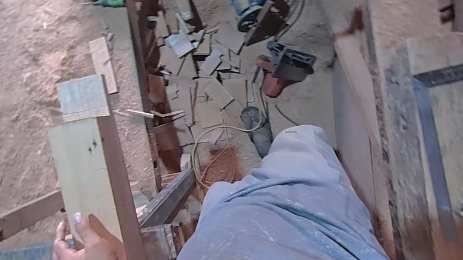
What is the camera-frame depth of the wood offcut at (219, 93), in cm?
125.1
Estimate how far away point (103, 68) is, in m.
0.995
